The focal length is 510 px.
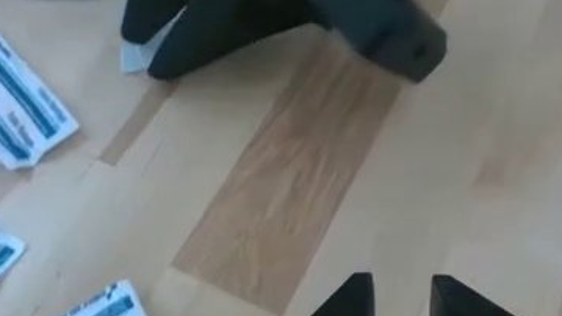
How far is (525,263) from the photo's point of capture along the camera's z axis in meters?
0.169

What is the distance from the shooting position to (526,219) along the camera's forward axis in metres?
0.178

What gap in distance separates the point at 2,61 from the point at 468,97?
20.8 centimetres

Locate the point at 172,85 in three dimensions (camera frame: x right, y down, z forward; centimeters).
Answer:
(-4.6, -3.1, 23.4)

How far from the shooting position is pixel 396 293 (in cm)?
17.0

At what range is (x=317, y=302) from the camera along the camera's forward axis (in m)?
0.173

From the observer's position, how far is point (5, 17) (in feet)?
0.884

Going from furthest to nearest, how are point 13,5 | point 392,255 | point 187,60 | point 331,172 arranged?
1. point 13,5
2. point 187,60
3. point 331,172
4. point 392,255

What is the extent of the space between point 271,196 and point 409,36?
77 mm

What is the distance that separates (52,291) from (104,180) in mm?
46

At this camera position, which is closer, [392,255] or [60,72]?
[392,255]

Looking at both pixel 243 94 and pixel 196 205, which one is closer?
pixel 196 205

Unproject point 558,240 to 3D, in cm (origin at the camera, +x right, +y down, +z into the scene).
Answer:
(10.1, 3.0, 17.2)

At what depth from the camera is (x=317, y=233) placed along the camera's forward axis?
0.613ft

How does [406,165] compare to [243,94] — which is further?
[243,94]

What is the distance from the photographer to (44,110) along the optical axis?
234mm

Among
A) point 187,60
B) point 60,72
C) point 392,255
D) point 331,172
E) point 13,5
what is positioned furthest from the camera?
point 13,5

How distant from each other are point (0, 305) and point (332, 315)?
153 millimetres

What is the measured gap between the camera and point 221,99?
227 millimetres

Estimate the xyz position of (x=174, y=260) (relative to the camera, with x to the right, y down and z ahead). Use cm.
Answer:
(-3.8, 3.7, 18.9)

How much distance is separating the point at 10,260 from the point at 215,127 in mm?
90

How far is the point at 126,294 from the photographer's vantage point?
0.584 feet
